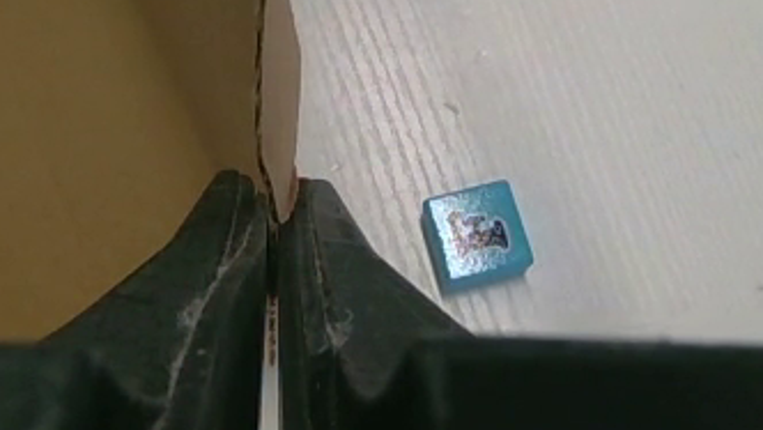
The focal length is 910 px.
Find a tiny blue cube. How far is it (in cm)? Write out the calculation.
Pixel: (474, 235)
Opposite edges: (427, 250), (521, 225)
Span in the image = √((521 − 427)² + (250 − 225)²) = 97 px
Physical span ≈ 3.2 cm
Depth = focal length × physical span / span in the image = 910 × 3.2 / 97 = 30.0 cm
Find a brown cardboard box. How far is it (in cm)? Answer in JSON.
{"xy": [47, 28], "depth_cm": 32.9}
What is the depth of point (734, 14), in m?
0.32
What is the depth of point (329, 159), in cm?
32.2
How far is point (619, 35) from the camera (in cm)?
32.6
